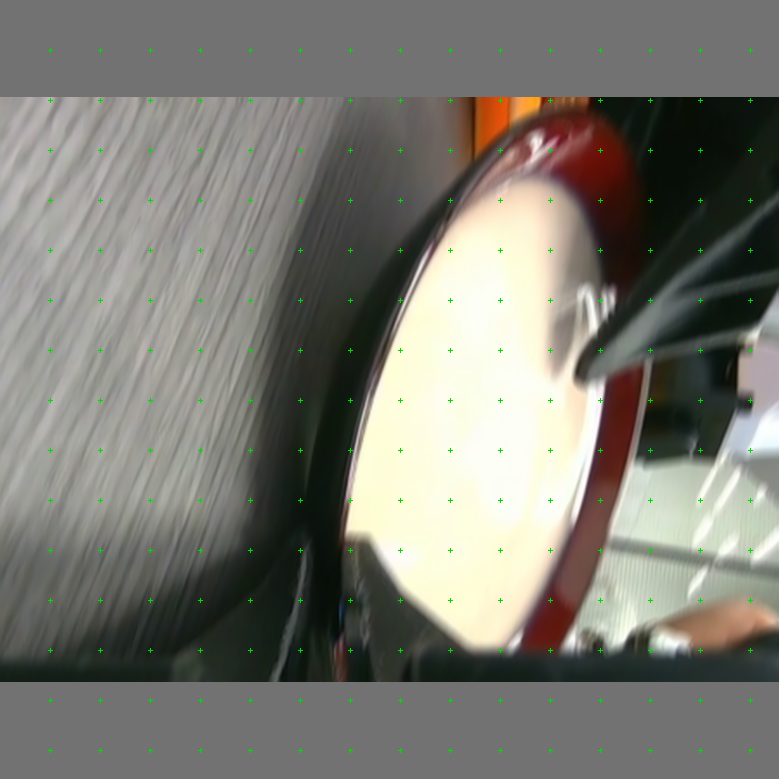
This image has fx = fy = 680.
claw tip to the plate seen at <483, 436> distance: 8.7 centimetres
